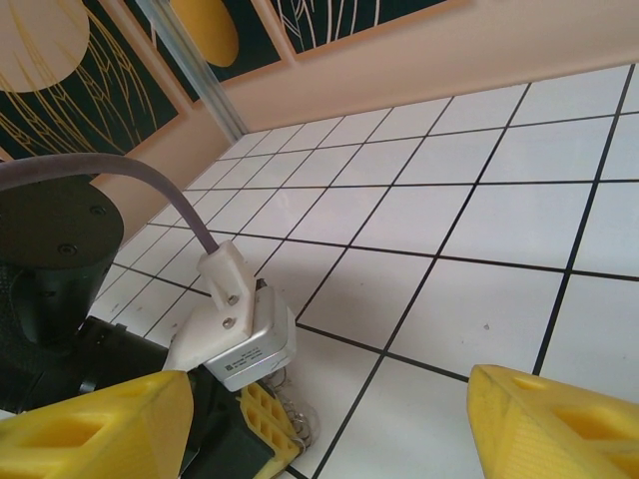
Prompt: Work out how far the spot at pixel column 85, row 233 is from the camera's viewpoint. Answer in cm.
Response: 16.4 cm

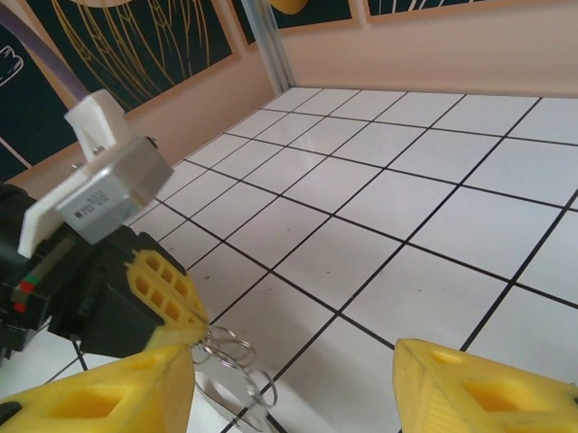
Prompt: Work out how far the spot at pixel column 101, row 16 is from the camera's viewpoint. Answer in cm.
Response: 66.2 cm

